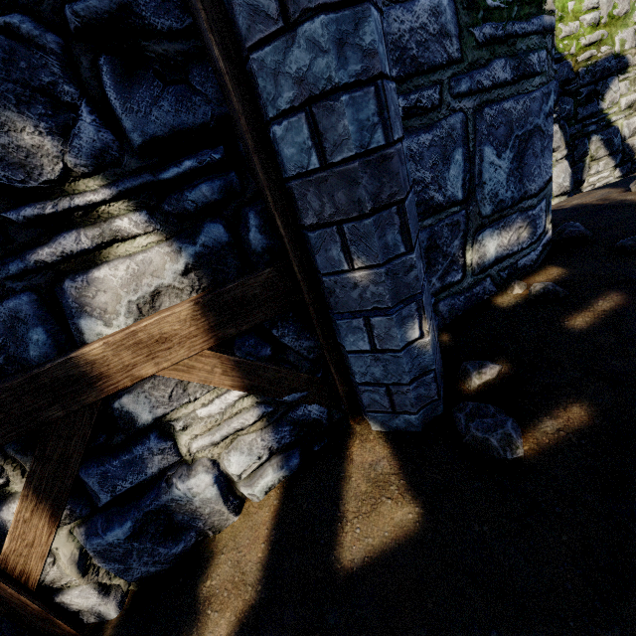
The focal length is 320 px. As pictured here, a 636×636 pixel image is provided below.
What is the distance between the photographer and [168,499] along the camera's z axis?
194 cm

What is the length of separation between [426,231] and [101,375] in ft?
7.24

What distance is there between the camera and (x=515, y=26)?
81.8 inches

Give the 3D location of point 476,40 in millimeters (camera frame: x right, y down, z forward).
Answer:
(1000, -1752, 2006)

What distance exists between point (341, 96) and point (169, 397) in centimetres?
173

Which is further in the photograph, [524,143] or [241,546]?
[524,143]

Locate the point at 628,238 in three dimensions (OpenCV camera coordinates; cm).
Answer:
(261, -67, 267)

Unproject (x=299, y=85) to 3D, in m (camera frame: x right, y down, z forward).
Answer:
(-0.07, -0.92, 1.26)

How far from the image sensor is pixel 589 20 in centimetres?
511

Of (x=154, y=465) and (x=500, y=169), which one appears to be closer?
(x=154, y=465)

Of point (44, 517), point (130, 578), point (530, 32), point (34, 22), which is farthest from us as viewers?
point (530, 32)

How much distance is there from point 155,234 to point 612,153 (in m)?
7.93

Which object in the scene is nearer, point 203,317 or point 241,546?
point 203,317

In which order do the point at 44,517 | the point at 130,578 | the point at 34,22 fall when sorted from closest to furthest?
the point at 34,22 → the point at 44,517 → the point at 130,578

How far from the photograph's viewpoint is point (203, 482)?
6.46 feet

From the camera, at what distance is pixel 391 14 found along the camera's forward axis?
177 cm

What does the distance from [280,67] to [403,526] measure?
7.30 feet

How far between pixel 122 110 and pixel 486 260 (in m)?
2.61

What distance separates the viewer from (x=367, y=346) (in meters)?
1.83

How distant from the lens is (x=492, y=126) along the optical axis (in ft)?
7.38

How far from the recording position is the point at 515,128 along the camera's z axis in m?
2.33

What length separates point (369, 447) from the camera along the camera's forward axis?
212 centimetres

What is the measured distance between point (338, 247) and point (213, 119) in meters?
0.86
